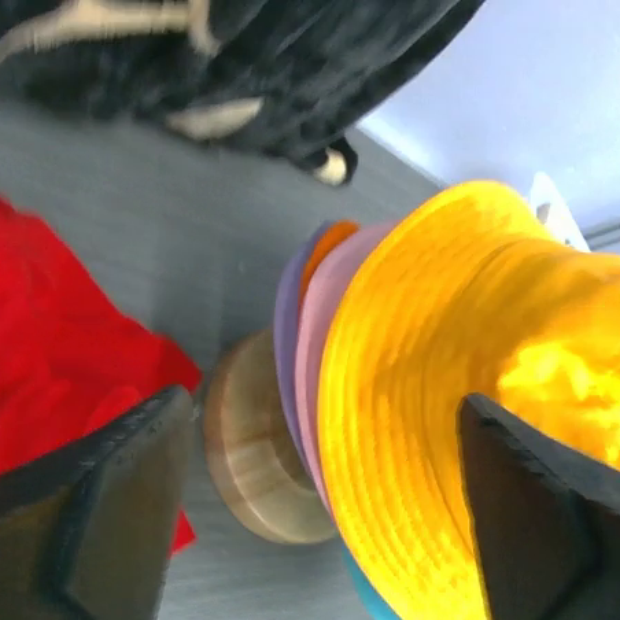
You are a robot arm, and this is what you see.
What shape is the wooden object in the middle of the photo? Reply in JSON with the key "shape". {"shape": "round"}
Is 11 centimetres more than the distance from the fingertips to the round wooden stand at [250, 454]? no
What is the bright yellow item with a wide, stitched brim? a hat
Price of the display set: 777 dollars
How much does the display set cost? The display set costs 777 dollars.
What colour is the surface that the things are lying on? grey
